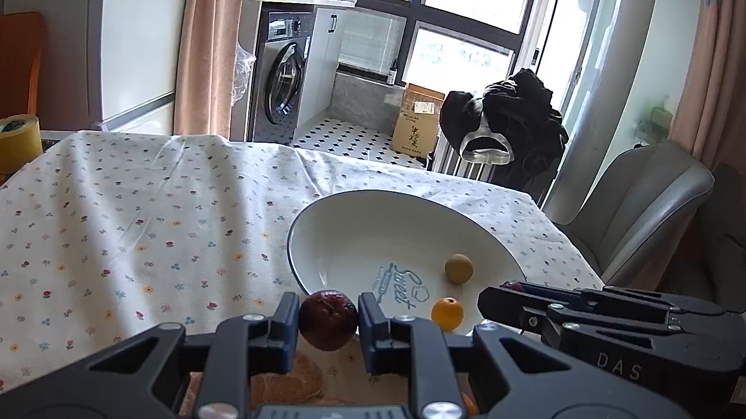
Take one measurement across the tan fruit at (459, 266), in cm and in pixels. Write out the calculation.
Real size ≈ 2.9 cm
Edges: (459, 253), (459, 285)
Apparent size = 285 - 253 = 32 px
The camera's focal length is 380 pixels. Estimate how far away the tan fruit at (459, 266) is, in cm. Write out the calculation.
Distance from the camera = focal length * real size / apparent size = 380 * 2.9 / 32 = 34.4 cm
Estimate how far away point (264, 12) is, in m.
1.44
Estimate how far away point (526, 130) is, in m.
1.08
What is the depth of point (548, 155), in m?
1.08
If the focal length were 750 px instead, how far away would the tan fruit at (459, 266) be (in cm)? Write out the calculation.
Distance from the camera = focal length * real size / apparent size = 750 * 2.9 / 32 = 68.0 cm
